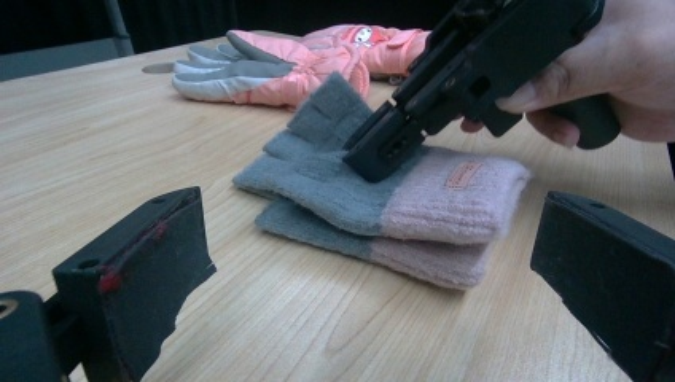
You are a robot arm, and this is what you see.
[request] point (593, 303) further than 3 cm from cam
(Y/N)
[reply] Y
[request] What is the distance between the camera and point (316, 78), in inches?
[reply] 11.9 in
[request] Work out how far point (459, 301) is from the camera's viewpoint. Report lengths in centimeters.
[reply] 15.7 cm
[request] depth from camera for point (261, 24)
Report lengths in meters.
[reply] 1.254 m
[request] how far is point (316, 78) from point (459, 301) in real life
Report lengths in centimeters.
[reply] 22.1 cm
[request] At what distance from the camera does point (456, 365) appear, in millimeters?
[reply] 133 mm
